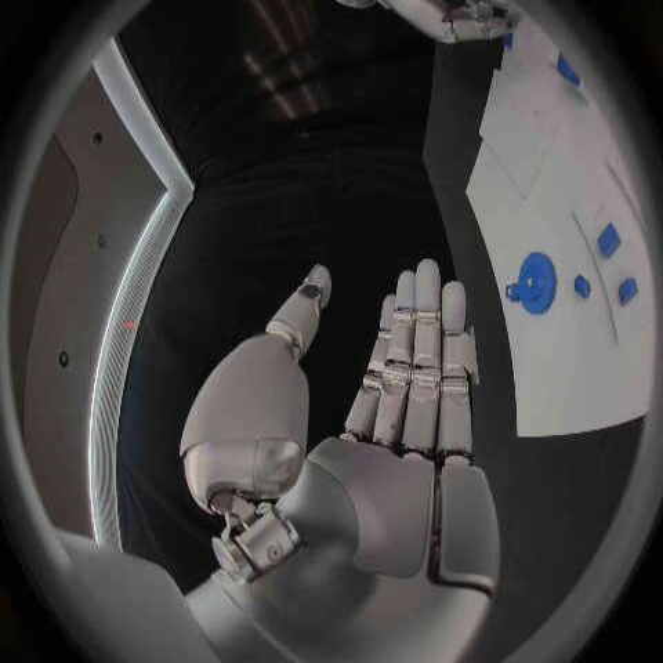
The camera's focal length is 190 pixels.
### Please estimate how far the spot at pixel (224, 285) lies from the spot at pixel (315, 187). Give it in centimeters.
About 65.4 centimeters apart.

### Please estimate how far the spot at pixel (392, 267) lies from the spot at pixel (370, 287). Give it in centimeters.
About 12.1 centimeters apart.

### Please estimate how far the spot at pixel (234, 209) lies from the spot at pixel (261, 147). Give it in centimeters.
About 50.4 centimeters apart.

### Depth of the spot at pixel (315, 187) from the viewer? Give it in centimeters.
Somewhere near 94.9 centimeters.

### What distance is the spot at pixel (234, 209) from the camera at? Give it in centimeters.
About 102.9 centimeters.

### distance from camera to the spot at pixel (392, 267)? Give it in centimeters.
Estimated at 73.2 centimeters.

